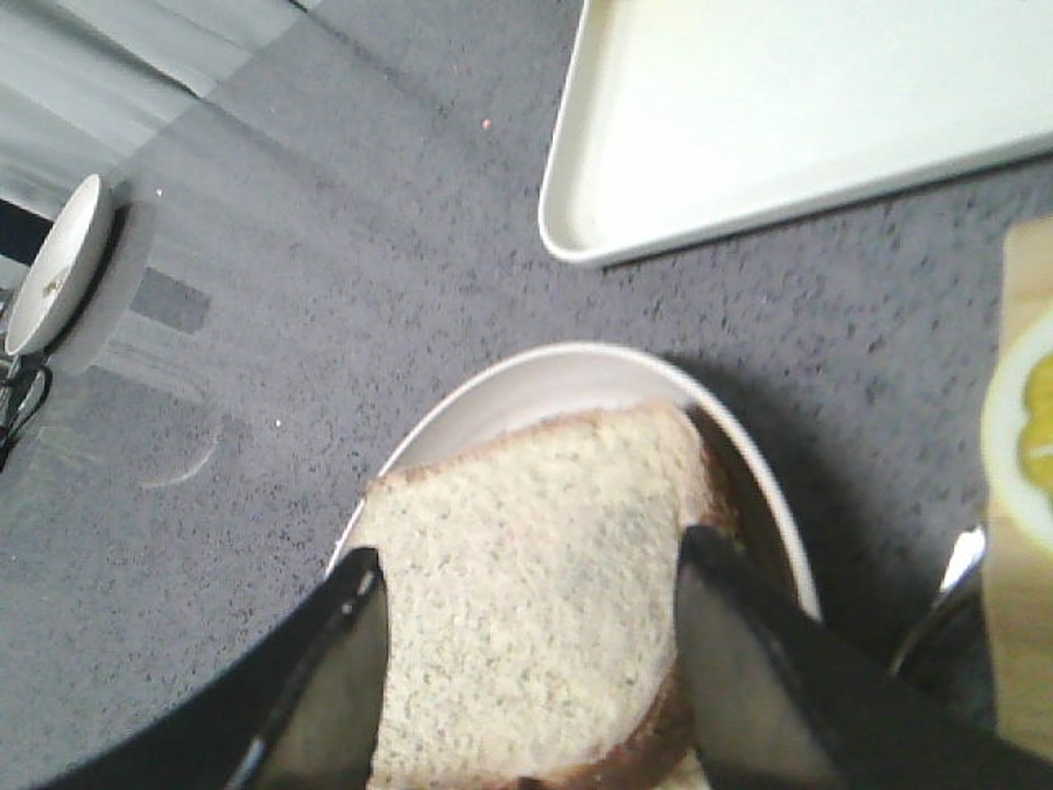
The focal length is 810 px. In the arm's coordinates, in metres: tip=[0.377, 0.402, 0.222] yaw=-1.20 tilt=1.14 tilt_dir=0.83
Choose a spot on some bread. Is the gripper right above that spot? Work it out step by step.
Bread: pixel (528, 550)
Going straight down, the gripper lands at: (862, 703)
Gap right in the image ~ -0.055 m
Gap up in the image ~ 0.038 m
Image right, in the arm's axes = (cos(yaw), sin(yaw)) = (cos(-1.20), sin(-1.20)) = (0.362, -0.932)
Image up, in the arm's axes = (-sin(yaw), cos(yaw)) = (0.932, 0.362)
Move = gap right * image right + gap up * image up = -0.055 * (0.362, -0.932) + 0.038 * (0.932, 0.362) = (0.016, 0.065) m
Goal = tip + move = (0.377, 0.402) + (0.016, 0.065) = (0.393, 0.467) m
Length of the move = sqrt(0.016**2 + 0.065**2) = 0.067 m
Lined up (within 0.02 m)? 0.067 >= 0.02, so no
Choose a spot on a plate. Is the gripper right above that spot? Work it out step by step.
Plate: pixel (547, 382)
Going straight down, the gripper lands at: (862, 703)
Gap right in the image ~ -0.067 m
Gap up in the image ~ 0.102 m
Image right, in the arm's axes = (cos(yaw), sin(yaw)) = (cos(-1.20), sin(-1.20)) = (0.362, -0.932)
Image up, in the arm's axes = (-sin(yaw), cos(yaw)) = (0.932, 0.362)
Move = gap right * image right + gap up * image up = -0.067 * (0.362, -0.932) + 0.102 * (0.932, 0.362) = (0.071, 0.099) m
Goal = tip + move = (0.377, 0.402) + (0.071, 0.099) = (0.448, 0.501) m
Length of the move = sqrt(0.071**2 + 0.099**2) = 0.122 m
Lined up (within 0.02 m)? 0.122 >= 0.02, so no
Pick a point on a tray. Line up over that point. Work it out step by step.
Tray: pixel (714, 119)
Going straight down, the gripper lands at: (862, 703)
Gap right in the image ~ -0.001 m
Gap up in the image ~ 0.185 m
Image right, in the arm's axes = (cos(yaw), sin(yaw)) = (cos(-1.20), sin(-1.20)) = (0.362, -0.932)
Image up, in the arm's axes = (-sin(yaw), cos(yaw)) = (0.932, 0.362)
Move = gap right * image right + gap up * image up = -0.001 * (0.362, -0.932) + 0.185 * (0.932, 0.362) = (0.172, 0.068) m
Goal = tip + move = (0.377, 0.402) + (0.172, 0.068) = (0.549, 0.470) m
Length of the move = sqrt(0.172**2 + 0.068**2) = 0.185 m
Lined up already (within 0.02 m)? 0.185 >= 0.02, so no
